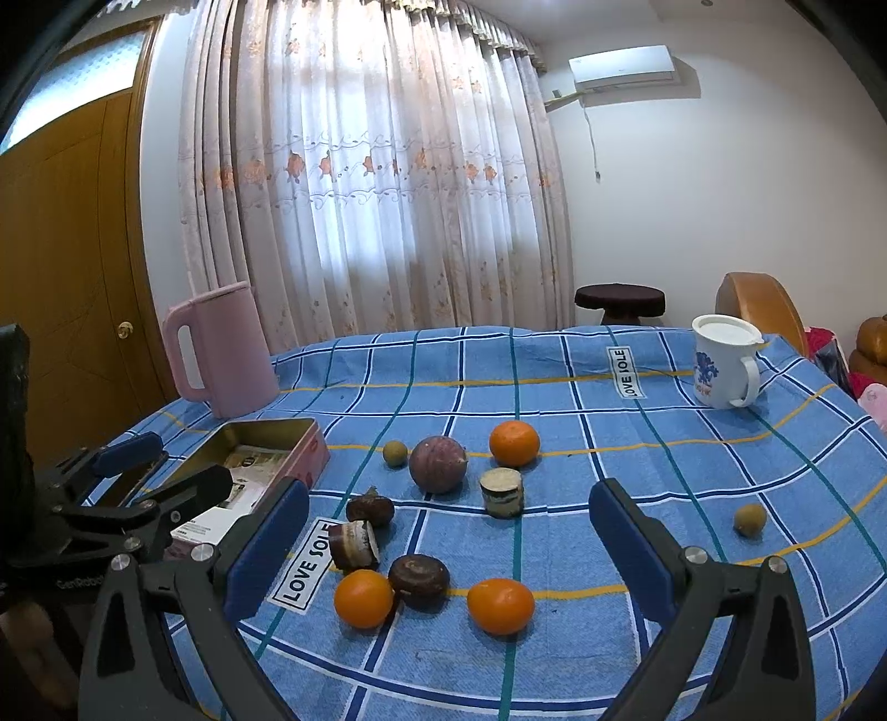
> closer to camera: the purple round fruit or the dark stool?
the purple round fruit
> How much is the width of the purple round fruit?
around 4.9 centimeters
